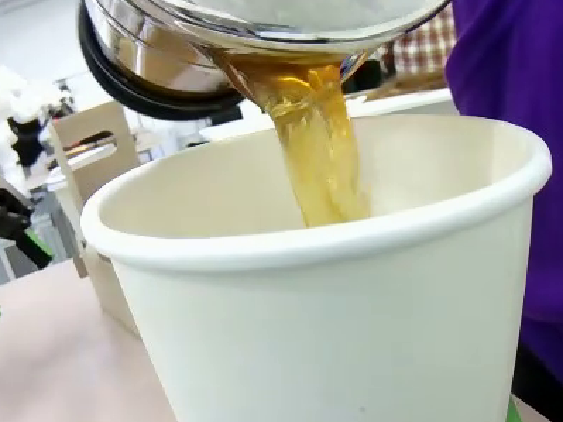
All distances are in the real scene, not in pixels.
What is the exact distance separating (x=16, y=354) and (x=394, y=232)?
0.57 m

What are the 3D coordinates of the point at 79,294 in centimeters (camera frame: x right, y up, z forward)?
(-27.0, -10.5, 64.1)

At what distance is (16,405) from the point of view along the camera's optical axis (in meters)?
0.41

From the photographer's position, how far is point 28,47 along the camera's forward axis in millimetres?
5257

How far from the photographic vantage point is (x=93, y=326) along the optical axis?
53.5cm

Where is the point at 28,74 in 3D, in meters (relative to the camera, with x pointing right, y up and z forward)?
(-2.921, 1.623, 5.315)

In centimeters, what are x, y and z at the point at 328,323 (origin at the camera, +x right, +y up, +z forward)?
(0.6, -1.4, 6.1)

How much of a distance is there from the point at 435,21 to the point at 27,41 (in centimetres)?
488.8

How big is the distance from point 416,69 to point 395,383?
2.33 m

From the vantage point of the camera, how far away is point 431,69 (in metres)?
2.17

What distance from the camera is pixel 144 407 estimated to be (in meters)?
0.37

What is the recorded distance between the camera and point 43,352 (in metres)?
0.50

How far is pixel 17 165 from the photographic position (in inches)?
102.68

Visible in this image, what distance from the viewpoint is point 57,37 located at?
534.8cm

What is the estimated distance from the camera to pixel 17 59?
5.24 meters

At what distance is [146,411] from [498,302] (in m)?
0.35
